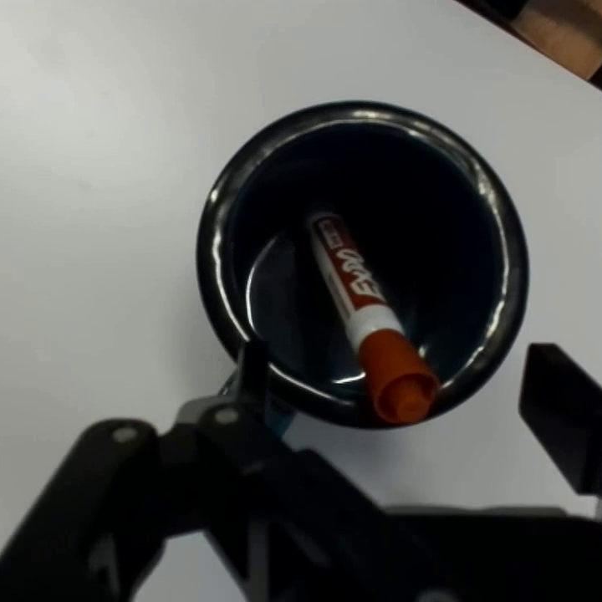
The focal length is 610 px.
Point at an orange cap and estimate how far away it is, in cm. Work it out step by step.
Pixel: (402, 381)
Opposite edges: (381, 330), (417, 422)
Size in pixels = √((417 - 381)² + (422 - 330)²) = 99 px
Actual size ≈ 2.9 cm
Distance = focal length × actual size / size in pixels = 610 × 2.9 / 99 = 17.9 cm
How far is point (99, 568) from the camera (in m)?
0.09
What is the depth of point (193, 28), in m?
0.29
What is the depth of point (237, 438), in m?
0.11
